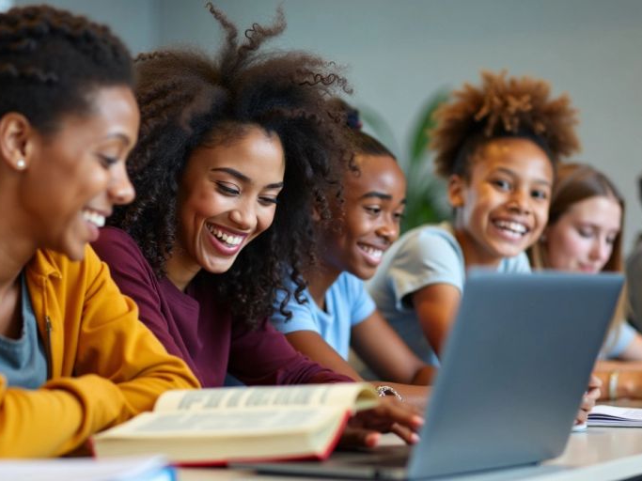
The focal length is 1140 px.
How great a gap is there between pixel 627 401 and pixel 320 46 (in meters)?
4.01

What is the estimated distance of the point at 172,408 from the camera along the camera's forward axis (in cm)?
130

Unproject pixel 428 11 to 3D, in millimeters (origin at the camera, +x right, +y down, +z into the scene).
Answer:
(546, -1165, 5818)

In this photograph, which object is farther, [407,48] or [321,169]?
[407,48]

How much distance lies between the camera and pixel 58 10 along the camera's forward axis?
4.39ft

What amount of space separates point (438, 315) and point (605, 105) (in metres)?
3.15

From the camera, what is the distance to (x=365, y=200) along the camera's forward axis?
2397mm

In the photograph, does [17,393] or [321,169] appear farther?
[321,169]

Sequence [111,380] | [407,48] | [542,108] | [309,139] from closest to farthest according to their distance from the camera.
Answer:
1. [111,380]
2. [309,139]
3. [542,108]
4. [407,48]

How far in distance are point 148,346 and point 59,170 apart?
0.29 metres

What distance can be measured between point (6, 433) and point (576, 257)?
2.29 m

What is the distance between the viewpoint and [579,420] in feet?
5.69

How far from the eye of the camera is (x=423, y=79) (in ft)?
19.0

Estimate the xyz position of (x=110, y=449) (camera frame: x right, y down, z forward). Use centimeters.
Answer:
(-22, 22, 120)

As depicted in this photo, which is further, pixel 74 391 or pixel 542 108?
pixel 542 108

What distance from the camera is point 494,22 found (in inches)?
222

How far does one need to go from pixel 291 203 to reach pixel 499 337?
93 cm

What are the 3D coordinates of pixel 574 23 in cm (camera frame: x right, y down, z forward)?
(121, -104, 547)

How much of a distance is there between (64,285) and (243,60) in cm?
62

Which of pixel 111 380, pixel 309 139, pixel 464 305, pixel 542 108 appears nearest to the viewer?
pixel 464 305

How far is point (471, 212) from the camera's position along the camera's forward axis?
2798mm

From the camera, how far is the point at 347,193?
239cm

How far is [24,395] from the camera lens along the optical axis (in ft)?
3.82
